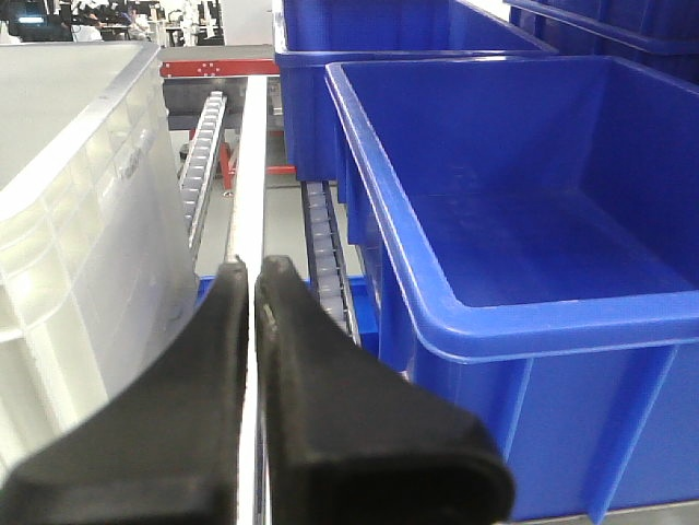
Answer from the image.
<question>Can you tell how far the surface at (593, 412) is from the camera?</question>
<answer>About 0.261 m.</answer>
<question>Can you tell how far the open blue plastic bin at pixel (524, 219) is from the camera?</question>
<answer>About 0.628 m.</answer>
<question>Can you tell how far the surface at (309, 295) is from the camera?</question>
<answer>About 0.106 m.</answer>
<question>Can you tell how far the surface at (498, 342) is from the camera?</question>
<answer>About 0.204 m.</answer>
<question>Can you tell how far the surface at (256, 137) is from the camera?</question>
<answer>About 0.841 m.</answer>
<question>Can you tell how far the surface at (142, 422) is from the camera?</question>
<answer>About 0.064 m.</answer>
